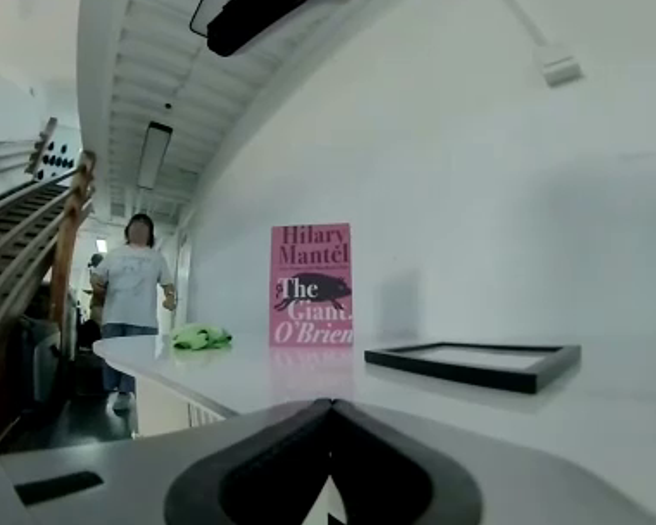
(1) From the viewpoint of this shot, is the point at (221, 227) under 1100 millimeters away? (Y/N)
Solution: N
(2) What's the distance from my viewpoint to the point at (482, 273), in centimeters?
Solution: 51.0 centimeters.
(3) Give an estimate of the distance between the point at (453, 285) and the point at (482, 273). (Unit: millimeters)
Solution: They're about 72 millimeters apart.
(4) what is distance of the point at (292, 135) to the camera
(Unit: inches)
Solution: Roughly 49.4 inches from the viewpoint.
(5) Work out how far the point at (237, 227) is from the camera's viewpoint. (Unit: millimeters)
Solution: Depth: 1618 millimeters.
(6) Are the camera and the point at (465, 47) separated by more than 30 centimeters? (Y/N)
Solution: Y
